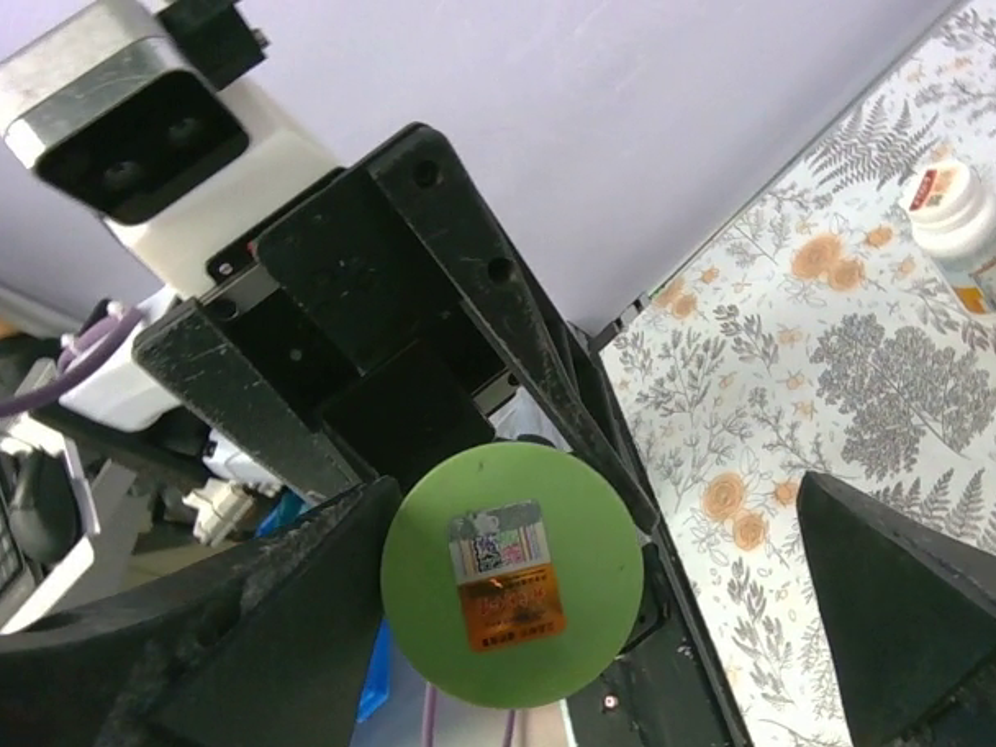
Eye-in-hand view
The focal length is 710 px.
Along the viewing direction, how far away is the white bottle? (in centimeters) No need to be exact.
40
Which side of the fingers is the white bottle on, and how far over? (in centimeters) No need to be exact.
right by 21
